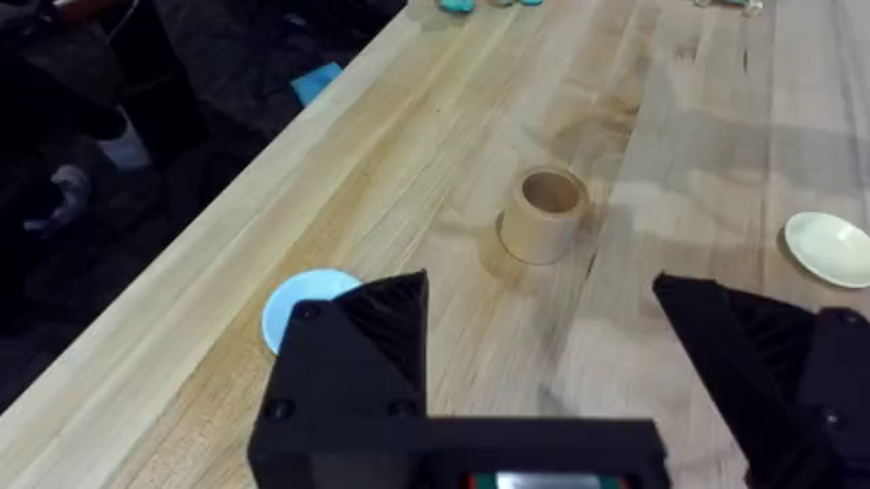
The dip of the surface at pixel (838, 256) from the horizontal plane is 2 deg.
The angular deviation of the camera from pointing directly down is 37 deg.
